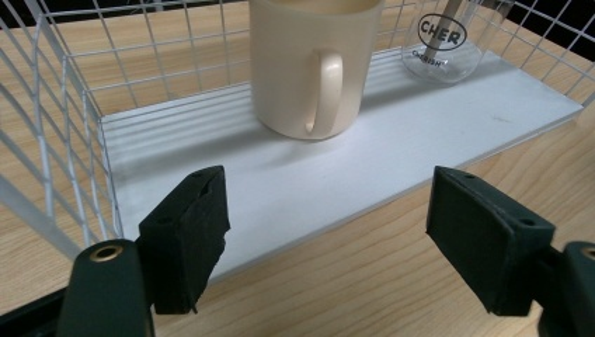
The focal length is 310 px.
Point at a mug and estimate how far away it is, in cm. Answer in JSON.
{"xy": [313, 35], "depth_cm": 16.2}
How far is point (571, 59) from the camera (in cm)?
37.9
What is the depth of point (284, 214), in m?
0.18
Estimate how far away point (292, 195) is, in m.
0.19
